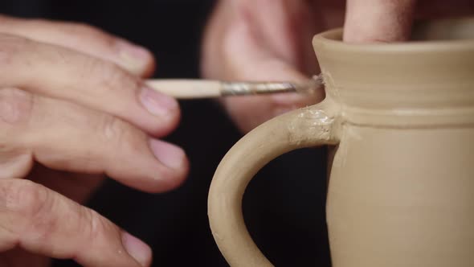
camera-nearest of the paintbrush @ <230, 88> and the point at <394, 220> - the point at <394, 220>
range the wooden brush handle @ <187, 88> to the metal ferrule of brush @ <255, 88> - 0.027 metres
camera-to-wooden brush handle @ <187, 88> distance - 0.357 metres
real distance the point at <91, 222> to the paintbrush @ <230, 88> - 0.071 metres
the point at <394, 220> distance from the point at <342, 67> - 0.046 metres
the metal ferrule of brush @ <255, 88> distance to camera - 0.347 metres
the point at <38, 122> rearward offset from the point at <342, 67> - 0.057 metres
